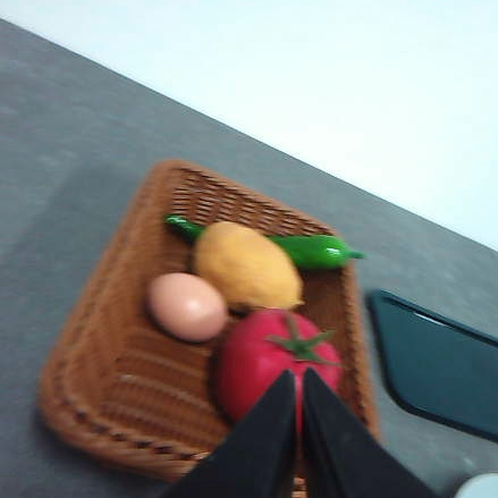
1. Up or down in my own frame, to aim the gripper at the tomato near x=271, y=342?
down
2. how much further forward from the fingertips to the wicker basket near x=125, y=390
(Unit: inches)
6.6 in
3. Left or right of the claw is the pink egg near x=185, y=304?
left
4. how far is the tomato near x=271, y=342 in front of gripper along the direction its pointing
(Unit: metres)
0.175 m
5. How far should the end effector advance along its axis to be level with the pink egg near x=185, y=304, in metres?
0.216 m
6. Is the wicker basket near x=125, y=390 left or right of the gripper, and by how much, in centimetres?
left: 10.9 cm
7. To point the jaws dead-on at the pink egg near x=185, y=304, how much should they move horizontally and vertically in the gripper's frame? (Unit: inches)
left: 3.1 in, down: 3.2 in
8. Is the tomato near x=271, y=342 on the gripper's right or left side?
left
